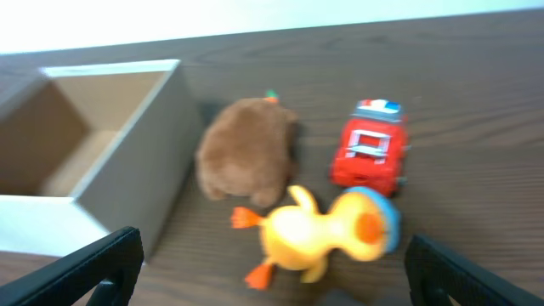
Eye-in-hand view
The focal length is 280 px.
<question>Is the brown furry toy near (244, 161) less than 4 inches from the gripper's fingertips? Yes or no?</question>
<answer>no</answer>
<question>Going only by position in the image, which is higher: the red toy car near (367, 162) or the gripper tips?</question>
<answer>the red toy car near (367, 162)</answer>
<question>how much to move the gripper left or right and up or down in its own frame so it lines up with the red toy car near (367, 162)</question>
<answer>right 3.1 inches, down 1.2 inches</answer>
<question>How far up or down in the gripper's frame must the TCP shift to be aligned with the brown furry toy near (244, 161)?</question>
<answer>down 1.4 inches</answer>
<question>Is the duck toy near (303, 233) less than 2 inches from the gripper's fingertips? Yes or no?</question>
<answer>no</answer>
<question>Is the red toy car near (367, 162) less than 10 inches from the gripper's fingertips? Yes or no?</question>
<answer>yes</answer>
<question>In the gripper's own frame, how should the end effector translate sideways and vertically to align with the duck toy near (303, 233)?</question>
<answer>right 0.9 inches, down 2.6 inches</answer>
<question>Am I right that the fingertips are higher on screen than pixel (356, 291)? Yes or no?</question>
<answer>yes</answer>
